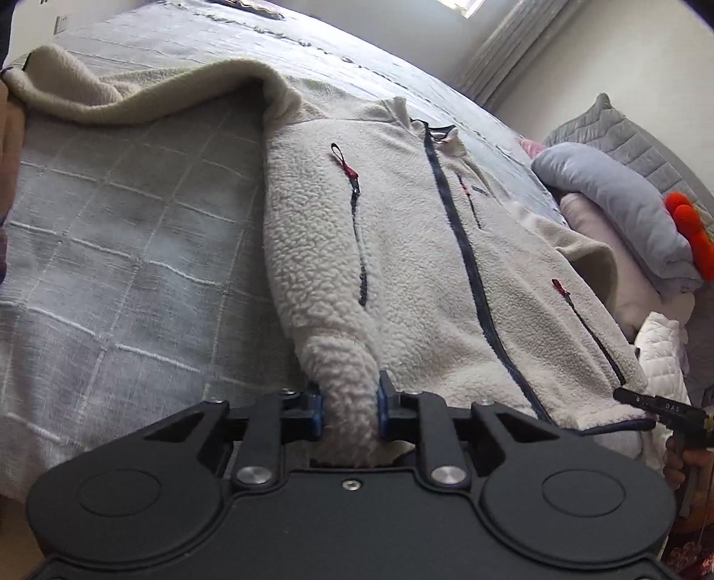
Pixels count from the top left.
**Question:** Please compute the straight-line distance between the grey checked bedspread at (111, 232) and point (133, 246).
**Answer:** 0.023 m

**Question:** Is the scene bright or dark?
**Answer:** The scene is bright, with what looks like daylight.

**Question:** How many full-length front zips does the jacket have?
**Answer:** The jacket has one full-length front zip.

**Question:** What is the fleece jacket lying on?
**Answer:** The fleece jacket is lying on the bed.

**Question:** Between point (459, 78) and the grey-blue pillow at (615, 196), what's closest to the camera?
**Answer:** The grey-blue pillow at (615, 196)

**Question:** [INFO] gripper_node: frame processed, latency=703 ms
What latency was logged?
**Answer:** The logged latency was 703 ms.

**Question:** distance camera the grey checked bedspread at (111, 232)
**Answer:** 0.198 m

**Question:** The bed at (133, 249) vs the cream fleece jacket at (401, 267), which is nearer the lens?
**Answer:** The bed

